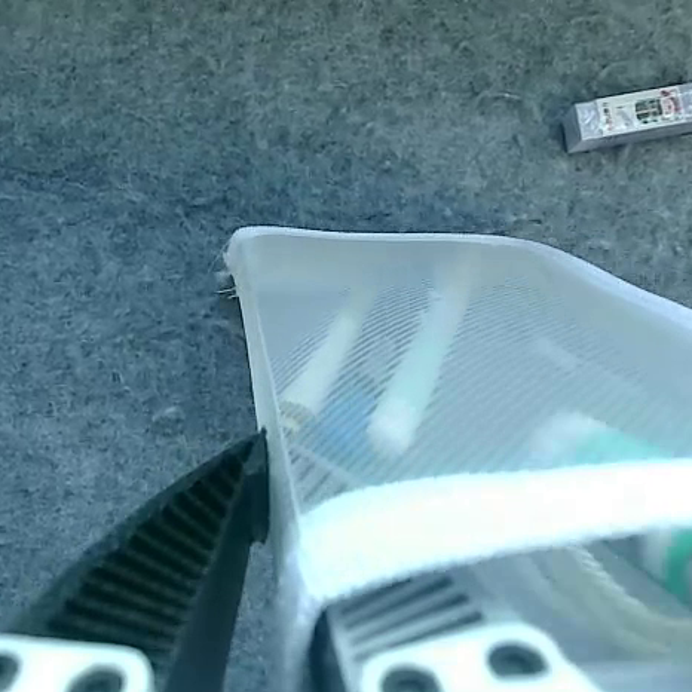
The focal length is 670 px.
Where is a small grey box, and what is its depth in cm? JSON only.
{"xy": [674, 110], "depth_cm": 27.2}
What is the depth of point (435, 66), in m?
0.288
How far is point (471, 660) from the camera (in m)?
0.075
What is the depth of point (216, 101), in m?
0.287
